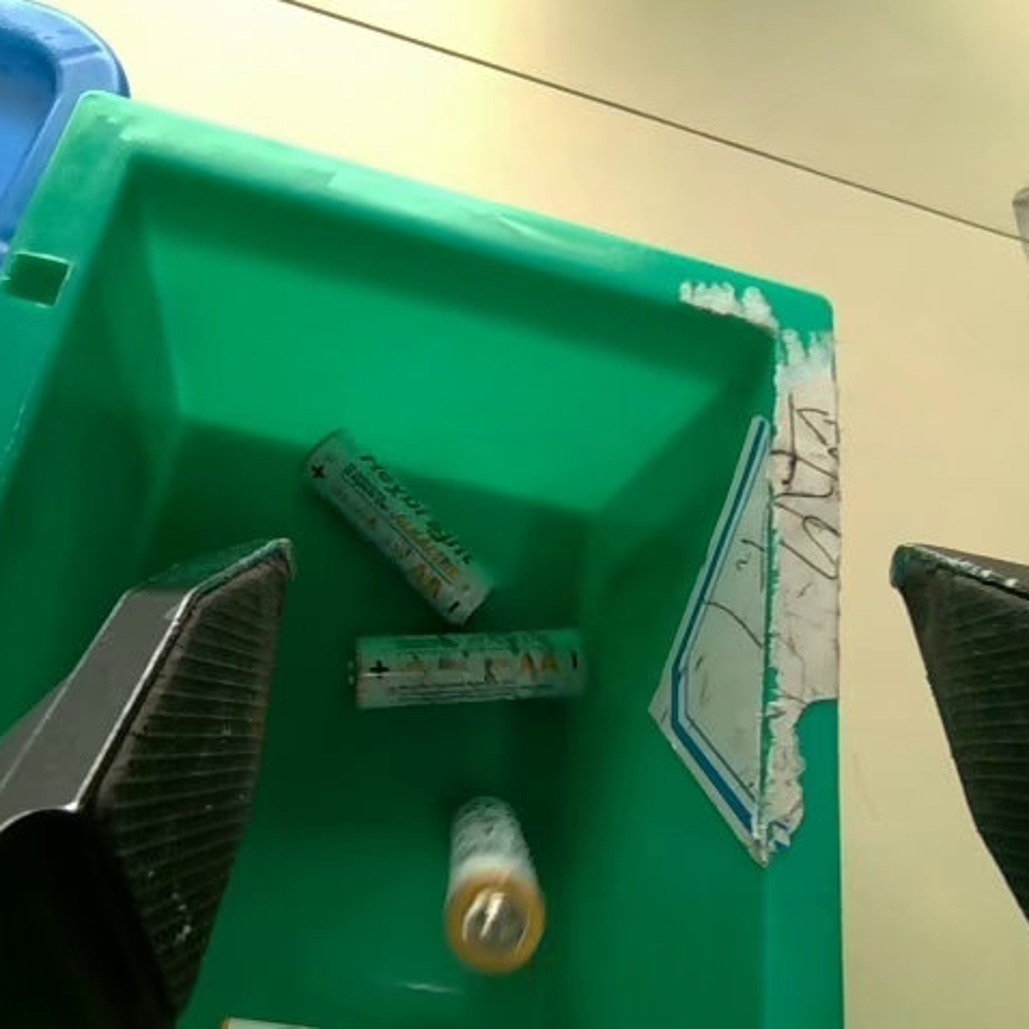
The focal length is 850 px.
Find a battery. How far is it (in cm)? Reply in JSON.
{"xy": [345, 474], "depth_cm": 18.7}
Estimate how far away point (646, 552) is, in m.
0.173
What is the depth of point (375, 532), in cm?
18.6
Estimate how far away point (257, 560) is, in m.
0.089
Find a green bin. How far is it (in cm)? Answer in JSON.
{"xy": [610, 410], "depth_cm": 16.6}
